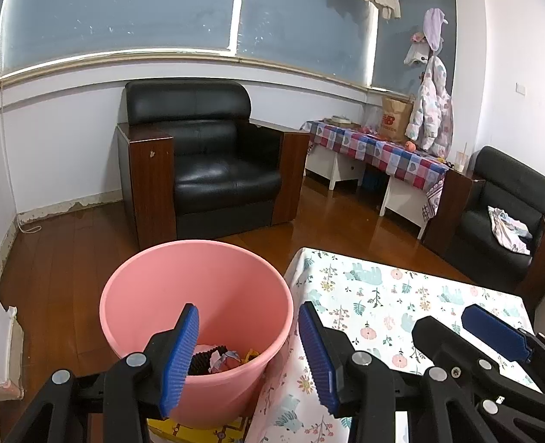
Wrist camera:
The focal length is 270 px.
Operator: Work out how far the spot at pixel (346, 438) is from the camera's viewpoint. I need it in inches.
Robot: 7.2in
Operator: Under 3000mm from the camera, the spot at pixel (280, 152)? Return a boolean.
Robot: True
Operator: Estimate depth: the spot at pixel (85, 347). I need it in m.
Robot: 0.649m
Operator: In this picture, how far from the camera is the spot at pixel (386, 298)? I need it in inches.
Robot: 14.6in
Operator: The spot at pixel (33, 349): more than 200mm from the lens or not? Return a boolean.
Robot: True
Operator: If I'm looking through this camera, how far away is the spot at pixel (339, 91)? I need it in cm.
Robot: 227.6cm
